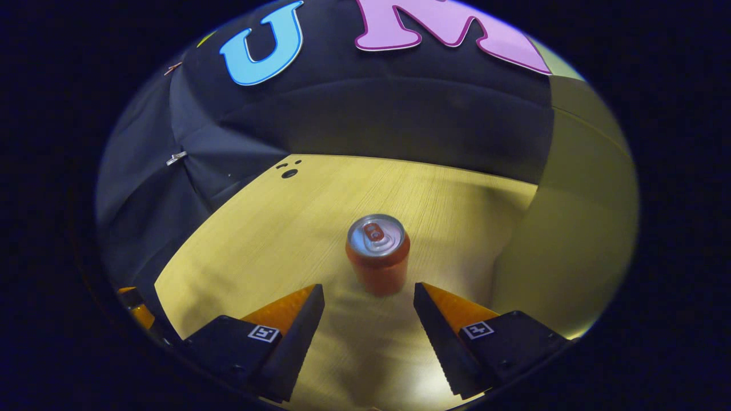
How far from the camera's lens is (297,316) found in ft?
0.293

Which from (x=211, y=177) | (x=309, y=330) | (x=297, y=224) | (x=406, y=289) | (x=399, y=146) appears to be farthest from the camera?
(x=211, y=177)

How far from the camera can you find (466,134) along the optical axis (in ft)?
1.013

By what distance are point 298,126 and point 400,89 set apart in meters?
0.329

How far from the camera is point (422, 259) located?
24.8 cm

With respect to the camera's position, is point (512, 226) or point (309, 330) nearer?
point (309, 330)

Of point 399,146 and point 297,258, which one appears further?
point 399,146

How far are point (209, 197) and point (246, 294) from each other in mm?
685

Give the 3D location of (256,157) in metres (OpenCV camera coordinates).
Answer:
(-0.456, -0.253, 0.638)

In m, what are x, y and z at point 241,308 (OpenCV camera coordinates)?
(-0.202, 0.181, 0.207)

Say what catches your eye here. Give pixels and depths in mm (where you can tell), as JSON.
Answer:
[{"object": "pop can", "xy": [377, 254], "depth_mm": 145}, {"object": "table", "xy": [319, 200], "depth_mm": 400}, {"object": "garbage bin", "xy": [577, 228]}]

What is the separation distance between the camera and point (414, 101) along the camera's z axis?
28.7 centimetres

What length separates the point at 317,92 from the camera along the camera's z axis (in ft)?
1.084

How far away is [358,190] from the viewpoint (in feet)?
1.322

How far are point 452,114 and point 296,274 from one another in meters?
0.424

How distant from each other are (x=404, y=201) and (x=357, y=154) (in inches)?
9.92

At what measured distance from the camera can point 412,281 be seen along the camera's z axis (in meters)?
0.225

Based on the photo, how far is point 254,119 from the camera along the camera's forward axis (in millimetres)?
459
